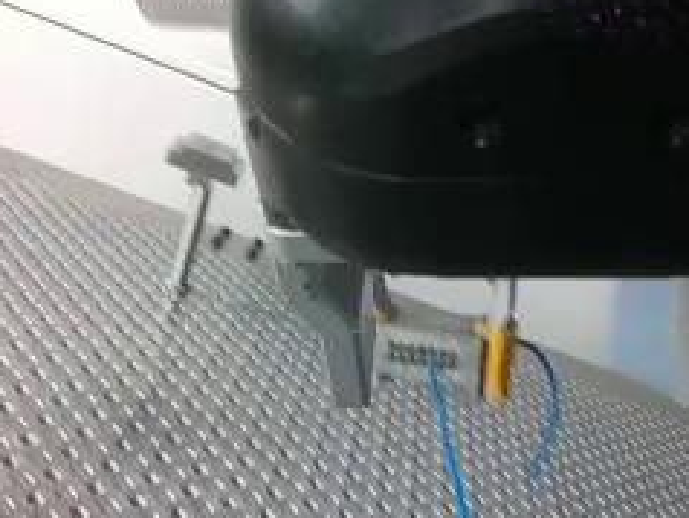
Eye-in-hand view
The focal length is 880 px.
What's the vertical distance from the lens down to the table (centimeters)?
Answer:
The camera is at 27 centimetres.
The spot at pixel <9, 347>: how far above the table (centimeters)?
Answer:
It's 0 centimetres up.
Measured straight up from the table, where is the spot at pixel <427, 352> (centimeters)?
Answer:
It's 15 centimetres up.
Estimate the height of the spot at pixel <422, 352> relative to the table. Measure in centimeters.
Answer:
It's 15 centimetres up.
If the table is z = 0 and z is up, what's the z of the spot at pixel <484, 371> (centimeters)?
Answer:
It's 15 centimetres up.
